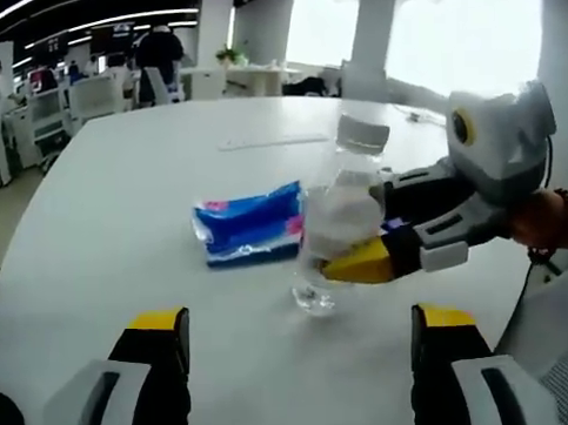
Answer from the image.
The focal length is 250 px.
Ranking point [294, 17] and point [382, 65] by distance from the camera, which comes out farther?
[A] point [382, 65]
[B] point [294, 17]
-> B
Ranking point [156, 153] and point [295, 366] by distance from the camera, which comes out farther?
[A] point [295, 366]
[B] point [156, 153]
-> B
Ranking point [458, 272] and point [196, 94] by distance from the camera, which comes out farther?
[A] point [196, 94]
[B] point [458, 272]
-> A
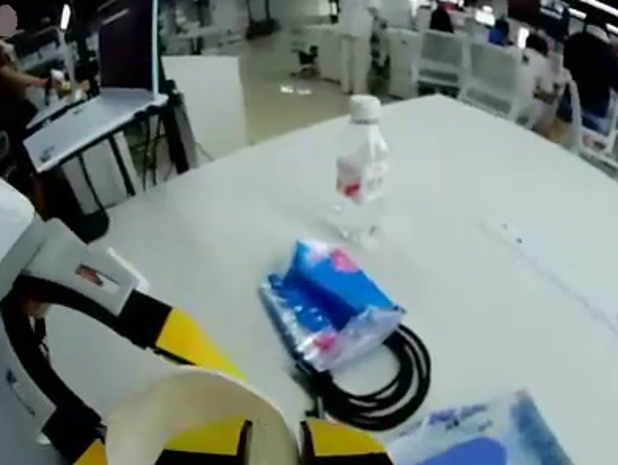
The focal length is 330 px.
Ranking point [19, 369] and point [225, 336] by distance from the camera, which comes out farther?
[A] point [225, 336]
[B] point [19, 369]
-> A
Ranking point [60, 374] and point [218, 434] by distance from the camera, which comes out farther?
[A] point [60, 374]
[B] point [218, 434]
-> A
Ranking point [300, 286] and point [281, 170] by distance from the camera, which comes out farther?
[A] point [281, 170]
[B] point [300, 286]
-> A
